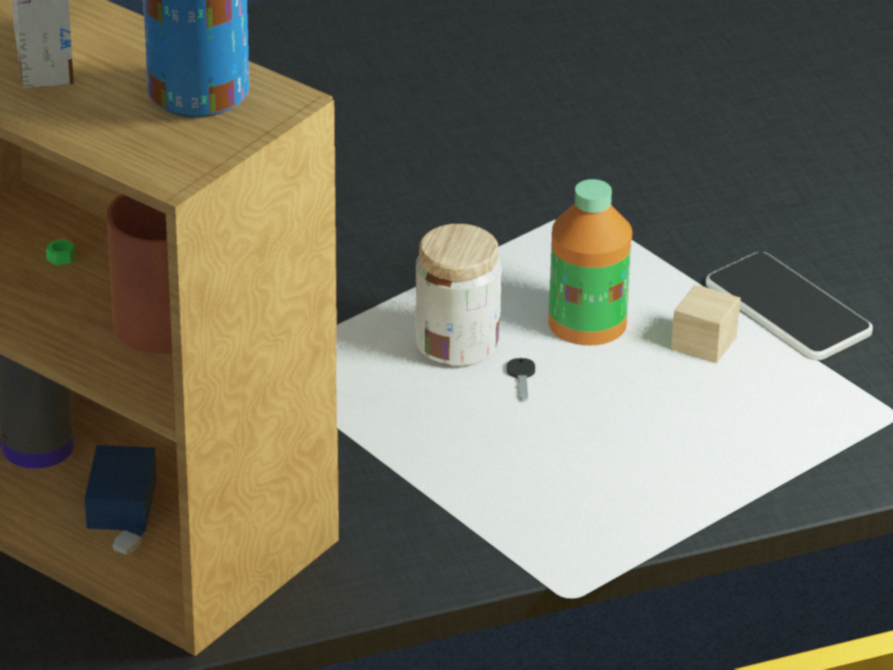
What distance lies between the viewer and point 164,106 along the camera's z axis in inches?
98.18

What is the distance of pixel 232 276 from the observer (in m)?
2.495

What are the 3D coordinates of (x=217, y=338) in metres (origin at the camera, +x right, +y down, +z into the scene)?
(-0.165, 0.003, 2.510)

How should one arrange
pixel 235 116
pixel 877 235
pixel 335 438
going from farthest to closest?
1. pixel 877 235
2. pixel 335 438
3. pixel 235 116

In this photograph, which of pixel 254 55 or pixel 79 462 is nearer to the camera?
pixel 79 462

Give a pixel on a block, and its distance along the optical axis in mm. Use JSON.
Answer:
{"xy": [120, 488], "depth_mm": 2747}

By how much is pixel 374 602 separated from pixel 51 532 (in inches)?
10.46

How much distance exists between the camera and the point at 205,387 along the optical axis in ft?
8.270

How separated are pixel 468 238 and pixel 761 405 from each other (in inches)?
11.06

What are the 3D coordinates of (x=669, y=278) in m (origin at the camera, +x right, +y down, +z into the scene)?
(0.195, -0.049, 3.052)

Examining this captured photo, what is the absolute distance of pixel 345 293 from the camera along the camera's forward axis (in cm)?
303.0

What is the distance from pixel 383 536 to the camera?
2766 mm

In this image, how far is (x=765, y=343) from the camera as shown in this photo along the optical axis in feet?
9.768

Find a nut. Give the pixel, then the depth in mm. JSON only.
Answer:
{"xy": [60, 252], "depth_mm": 2692}

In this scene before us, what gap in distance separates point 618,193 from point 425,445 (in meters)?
0.410

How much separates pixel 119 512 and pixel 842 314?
2.192 ft

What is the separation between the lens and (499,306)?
2937 millimetres

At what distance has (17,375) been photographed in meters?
2.761

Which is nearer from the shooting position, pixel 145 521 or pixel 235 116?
pixel 235 116
